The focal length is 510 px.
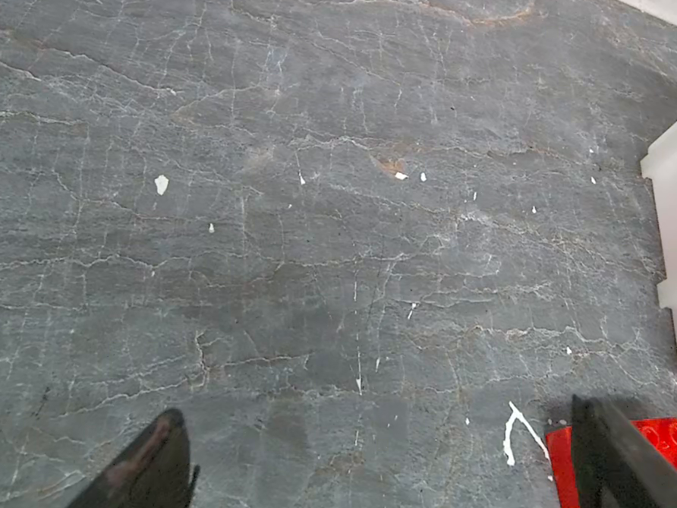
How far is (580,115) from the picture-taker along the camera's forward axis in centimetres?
34.9

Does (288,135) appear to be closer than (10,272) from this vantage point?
No

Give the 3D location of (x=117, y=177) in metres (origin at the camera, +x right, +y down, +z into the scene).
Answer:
(-0.109, -0.038, 0.264)

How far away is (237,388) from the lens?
23.8cm

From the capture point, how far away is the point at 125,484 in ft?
0.273

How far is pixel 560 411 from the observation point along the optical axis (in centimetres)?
26.1

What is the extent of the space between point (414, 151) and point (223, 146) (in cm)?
11.3

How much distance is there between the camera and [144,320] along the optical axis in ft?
0.792

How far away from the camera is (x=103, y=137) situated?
0.271 m

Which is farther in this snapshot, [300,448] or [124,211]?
[124,211]

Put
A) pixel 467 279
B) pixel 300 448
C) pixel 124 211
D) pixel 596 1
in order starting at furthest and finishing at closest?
pixel 596 1 > pixel 467 279 > pixel 124 211 > pixel 300 448

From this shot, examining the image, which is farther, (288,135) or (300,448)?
(288,135)

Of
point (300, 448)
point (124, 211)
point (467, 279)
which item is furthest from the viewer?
point (467, 279)

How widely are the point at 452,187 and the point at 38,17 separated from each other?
25.7 cm

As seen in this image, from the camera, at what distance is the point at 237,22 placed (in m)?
0.320

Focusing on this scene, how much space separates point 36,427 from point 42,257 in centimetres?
6.6

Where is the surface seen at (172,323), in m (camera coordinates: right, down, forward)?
(-0.072, 0.025, 0.243)

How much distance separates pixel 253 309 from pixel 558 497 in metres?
0.160

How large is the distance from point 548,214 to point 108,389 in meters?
0.246

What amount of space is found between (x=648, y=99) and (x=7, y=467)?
0.440 m

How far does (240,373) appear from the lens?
240mm

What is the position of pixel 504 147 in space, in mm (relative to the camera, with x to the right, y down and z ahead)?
(110, -66, 321)

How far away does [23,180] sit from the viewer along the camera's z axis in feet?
0.836
